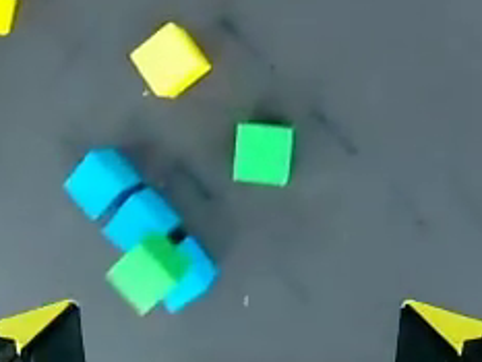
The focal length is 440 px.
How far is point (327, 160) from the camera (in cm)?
26.2
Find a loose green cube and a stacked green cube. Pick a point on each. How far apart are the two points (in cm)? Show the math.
Loose green cube: pixel (265, 154), depth ≈ 23.7 cm
Stacked green cube: pixel (145, 274), depth ≈ 22.0 cm
Difference in the image plane ≈ 8.9 cm
Depth difference = 23.7 − 22.0 = 1.7 cm
Total distance = √(difference in the image plane² + depth difference²) = √(8.9² + 1.7²) = 9.1 cm
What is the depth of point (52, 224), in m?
0.290
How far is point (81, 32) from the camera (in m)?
0.275
